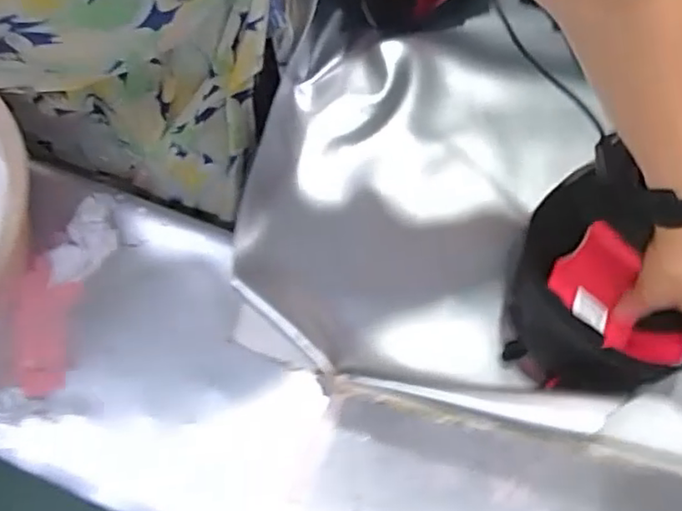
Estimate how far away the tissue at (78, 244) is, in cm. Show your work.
Opposite edges: (112, 197), (54, 283)
True span ≈ 9.6 cm
Span in pixels = √((112 - 54)² + (283 - 197)²) = 104 px
Focal length ≈ 620 px
Distance from the camera = focal length × true span / span in pixels = 620 × 9.6 / 104 = 57.2 cm
